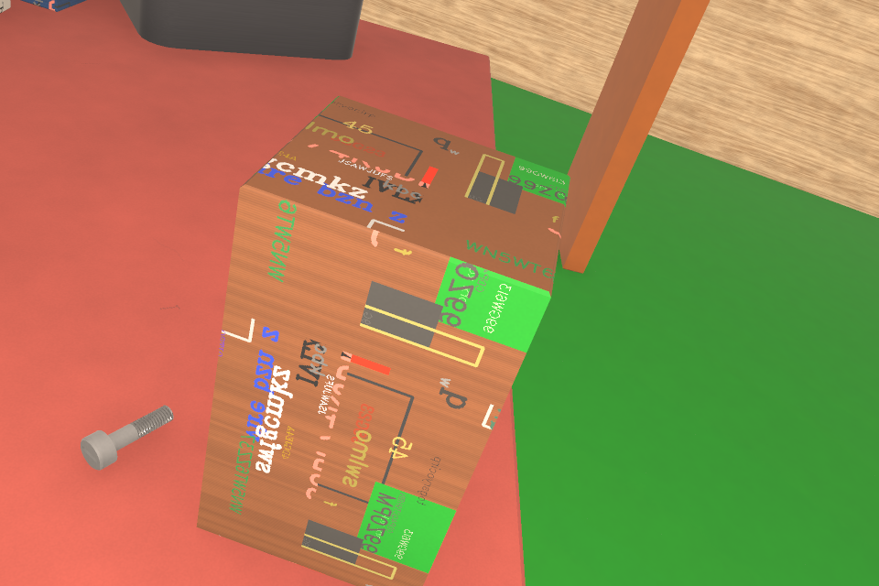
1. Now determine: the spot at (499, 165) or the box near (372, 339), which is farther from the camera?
the spot at (499, 165)
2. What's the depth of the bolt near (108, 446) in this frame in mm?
229 mm
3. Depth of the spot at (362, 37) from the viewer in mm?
641 mm
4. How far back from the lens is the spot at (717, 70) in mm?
3058 mm
